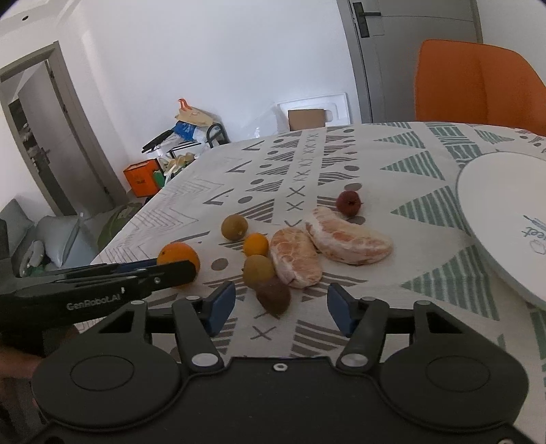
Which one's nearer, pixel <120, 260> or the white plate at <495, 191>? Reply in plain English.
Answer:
Going with the white plate at <495, 191>.
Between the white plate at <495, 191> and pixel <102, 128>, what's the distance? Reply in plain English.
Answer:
About 2.85 m, straight-line.
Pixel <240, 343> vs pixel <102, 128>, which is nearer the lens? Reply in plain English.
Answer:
It looks like pixel <240, 343> is nearer.
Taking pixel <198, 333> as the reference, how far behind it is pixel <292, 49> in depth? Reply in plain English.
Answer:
About 1.23 m further away.
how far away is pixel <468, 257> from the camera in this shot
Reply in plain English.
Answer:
Roughly 0.16 m.
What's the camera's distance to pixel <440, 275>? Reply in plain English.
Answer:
About 0.16 m.
